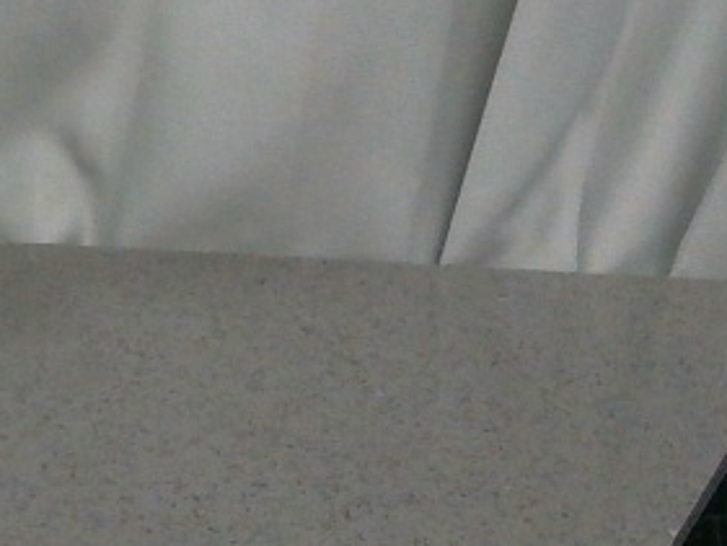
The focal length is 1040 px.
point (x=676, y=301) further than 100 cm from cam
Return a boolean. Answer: False
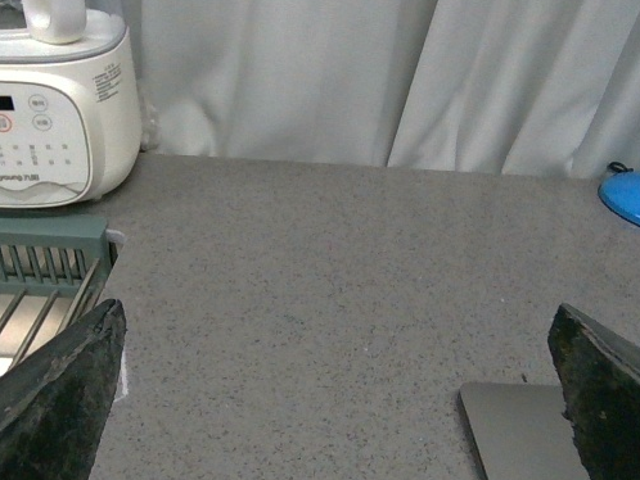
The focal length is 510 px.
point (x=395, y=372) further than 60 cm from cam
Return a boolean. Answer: False
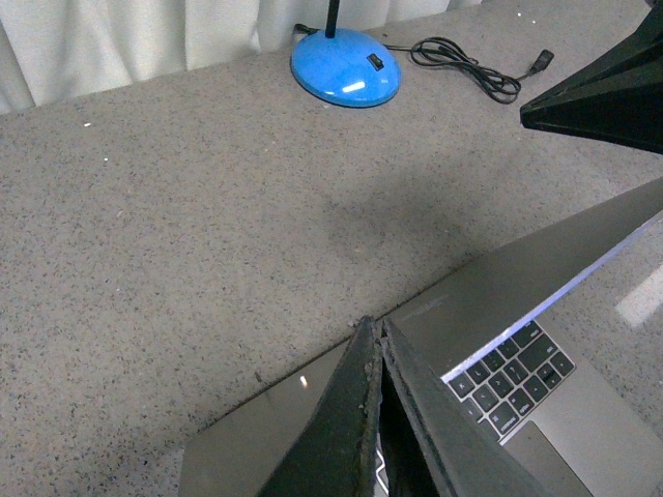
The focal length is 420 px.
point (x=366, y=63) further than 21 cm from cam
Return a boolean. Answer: True
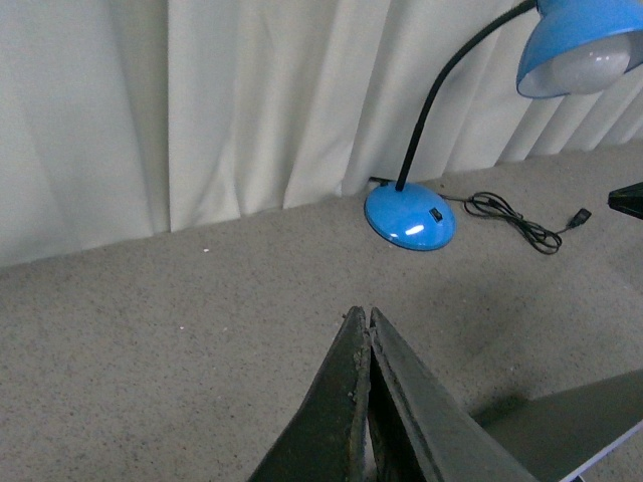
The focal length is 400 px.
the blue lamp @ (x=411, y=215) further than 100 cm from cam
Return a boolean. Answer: False
